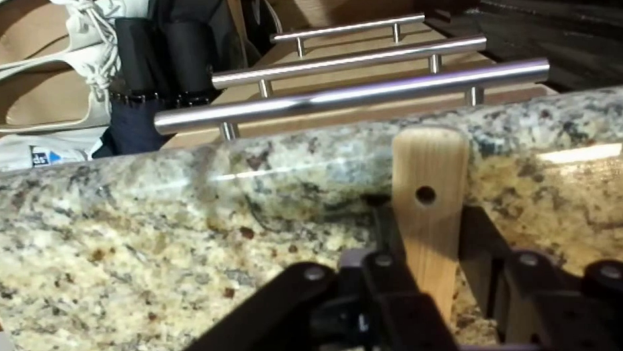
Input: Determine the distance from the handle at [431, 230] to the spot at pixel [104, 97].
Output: 45.1 cm
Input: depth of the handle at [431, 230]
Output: 15.7 cm
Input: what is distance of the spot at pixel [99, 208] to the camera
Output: 17.1 cm
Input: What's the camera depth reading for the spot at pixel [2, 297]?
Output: 19.0 cm
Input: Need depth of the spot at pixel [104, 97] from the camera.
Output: 51.9 cm
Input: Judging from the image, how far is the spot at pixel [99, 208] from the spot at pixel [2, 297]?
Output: 5.9 cm
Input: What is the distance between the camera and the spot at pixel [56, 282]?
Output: 18.5 cm
